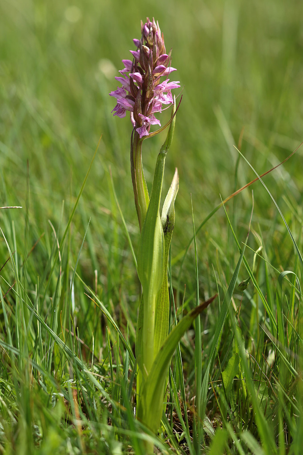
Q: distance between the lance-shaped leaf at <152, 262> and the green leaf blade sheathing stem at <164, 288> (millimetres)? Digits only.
25
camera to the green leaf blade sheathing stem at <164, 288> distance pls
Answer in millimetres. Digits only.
289
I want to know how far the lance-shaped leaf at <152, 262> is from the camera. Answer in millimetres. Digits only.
272
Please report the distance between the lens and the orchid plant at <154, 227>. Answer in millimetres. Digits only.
270
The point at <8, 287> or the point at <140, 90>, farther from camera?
point at <8, 287>
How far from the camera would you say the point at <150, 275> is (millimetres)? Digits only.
274
